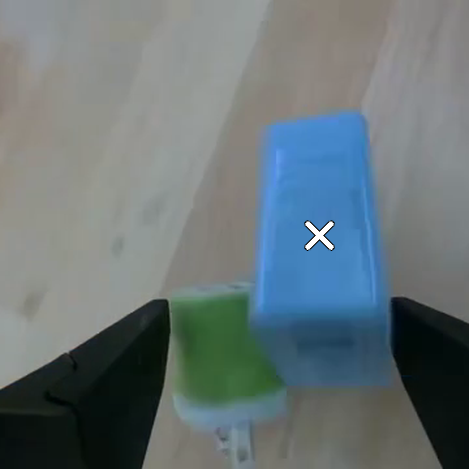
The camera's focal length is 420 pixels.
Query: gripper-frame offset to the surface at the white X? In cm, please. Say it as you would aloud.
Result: One centimetre to the right, three centimetres up, two centimetres back.
